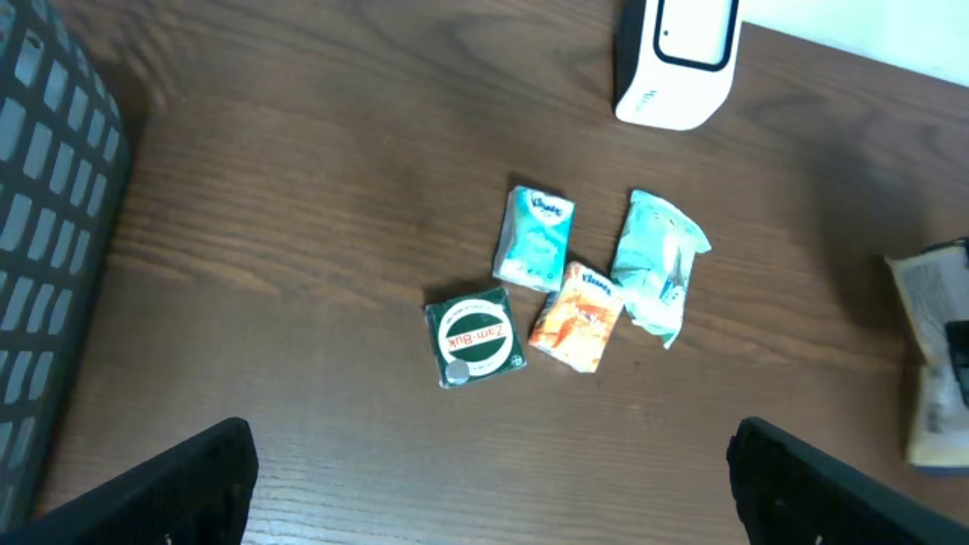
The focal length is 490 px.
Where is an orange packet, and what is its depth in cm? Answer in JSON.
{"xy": [580, 312], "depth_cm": 37.6}
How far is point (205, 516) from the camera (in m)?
0.09
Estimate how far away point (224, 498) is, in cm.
8.9
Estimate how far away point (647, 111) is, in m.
0.44
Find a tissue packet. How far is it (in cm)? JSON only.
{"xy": [660, 241], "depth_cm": 40.0}
